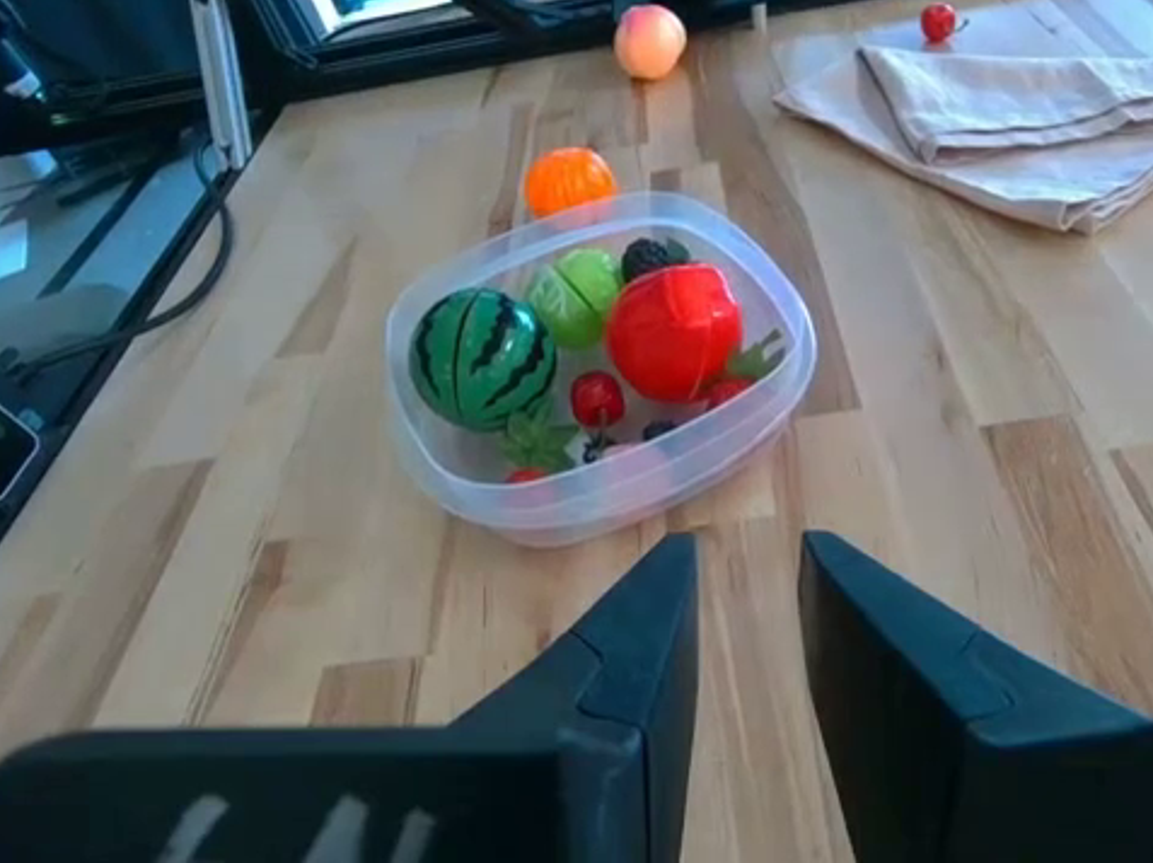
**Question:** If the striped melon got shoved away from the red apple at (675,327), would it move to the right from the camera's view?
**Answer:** No.

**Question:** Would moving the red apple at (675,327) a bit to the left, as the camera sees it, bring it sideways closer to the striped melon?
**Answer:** Yes.

